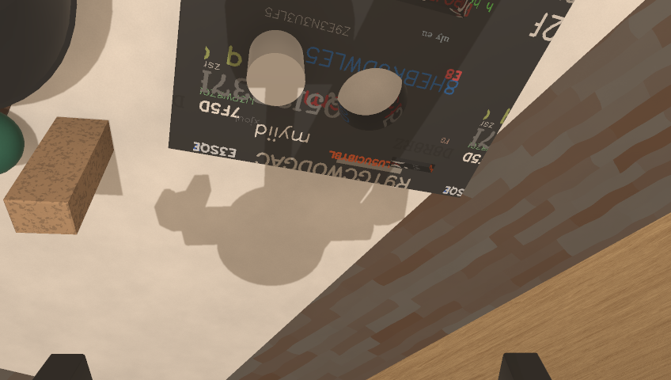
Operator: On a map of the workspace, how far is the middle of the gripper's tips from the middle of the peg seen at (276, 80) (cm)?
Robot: 0.6 cm
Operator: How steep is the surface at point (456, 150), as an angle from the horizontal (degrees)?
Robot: 0°
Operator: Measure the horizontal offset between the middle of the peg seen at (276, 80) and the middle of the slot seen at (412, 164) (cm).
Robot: 11.6 cm
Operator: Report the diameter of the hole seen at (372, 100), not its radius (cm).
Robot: 4.2 cm
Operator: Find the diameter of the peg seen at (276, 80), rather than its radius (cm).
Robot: 2.9 cm
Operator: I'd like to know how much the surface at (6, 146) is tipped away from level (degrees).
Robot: 63°
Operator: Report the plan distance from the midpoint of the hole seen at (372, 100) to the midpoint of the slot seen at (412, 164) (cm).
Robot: 5.8 cm
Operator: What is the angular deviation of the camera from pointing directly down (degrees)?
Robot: 41°
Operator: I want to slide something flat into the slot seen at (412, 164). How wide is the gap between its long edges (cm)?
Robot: 0.7 cm
